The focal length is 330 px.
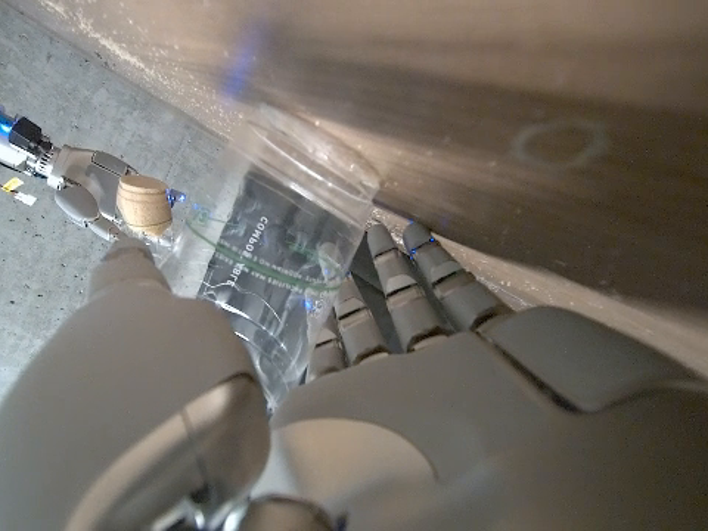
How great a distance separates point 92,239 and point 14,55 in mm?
398

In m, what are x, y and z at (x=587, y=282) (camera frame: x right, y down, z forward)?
(0.073, 0.005, 0.113)

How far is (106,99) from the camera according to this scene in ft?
2.424

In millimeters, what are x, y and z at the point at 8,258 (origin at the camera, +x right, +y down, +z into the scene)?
(-851, -16, 716)

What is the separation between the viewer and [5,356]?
30.99 inches

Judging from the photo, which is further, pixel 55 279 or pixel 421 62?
pixel 55 279

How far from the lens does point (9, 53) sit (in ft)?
1.968

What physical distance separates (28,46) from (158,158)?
1.031 feet

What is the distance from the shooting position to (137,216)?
0.400 m

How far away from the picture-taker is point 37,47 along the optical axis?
24.59 inches

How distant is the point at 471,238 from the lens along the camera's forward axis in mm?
141

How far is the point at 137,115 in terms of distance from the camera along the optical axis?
2.608 ft

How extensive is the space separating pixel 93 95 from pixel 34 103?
116 mm

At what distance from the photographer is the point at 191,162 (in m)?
0.933

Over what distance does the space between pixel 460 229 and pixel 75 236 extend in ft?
3.380

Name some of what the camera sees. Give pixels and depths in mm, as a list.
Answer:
- sugar cup (143, 204): 399 mm

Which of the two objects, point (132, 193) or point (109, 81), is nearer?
point (132, 193)

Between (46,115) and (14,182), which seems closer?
(14,182)
